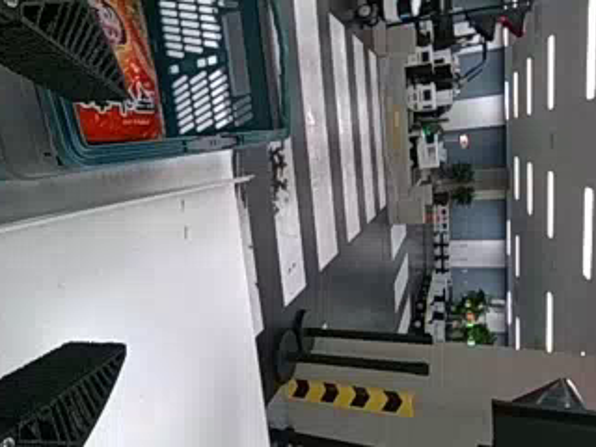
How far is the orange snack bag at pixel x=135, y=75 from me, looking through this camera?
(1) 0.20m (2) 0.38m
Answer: 2
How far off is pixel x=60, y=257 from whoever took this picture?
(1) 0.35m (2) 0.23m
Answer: 1
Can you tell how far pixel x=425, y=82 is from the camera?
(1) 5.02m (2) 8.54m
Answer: 2
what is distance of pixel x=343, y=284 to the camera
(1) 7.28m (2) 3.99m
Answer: 2
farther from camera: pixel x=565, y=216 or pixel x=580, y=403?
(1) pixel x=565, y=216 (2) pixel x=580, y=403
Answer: 1
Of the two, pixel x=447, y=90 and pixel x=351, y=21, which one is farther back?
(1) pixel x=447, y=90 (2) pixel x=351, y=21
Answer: 1
